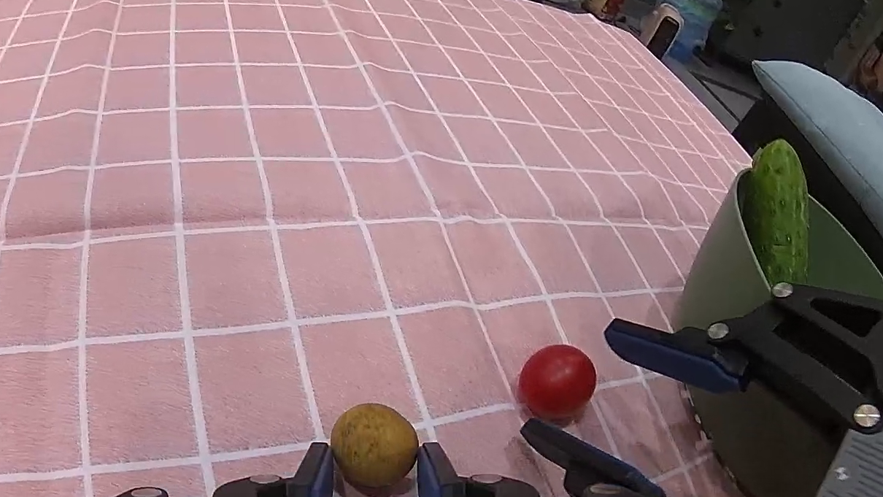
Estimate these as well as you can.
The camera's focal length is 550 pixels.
The small brownish-yellow round fruit at 374,444 — how wide is it in reality in metres? approximately 0.026 m
How far from the cucumber at 779,216 is the small brownish-yellow round fruit at 374,444 in metres? approximately 0.212 m
How far does the camera sit from the pink checked tablecloth at 232,168 in metres? approximately 0.234 m
Which is the far one, the small brownish-yellow round fruit at 374,444 or the cucumber at 779,216? the cucumber
